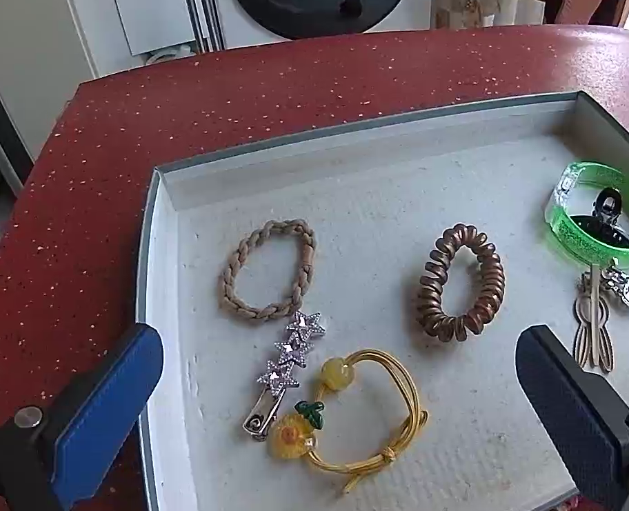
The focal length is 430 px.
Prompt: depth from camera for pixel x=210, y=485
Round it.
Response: 6 inches

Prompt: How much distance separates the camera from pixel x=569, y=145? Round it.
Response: 10 inches

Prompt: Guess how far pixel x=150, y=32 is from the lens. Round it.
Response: 38 inches

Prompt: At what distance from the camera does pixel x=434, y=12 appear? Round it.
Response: 43 inches

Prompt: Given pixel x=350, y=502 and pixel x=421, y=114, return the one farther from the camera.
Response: pixel x=421, y=114

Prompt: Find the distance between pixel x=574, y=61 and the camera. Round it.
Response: 13 inches

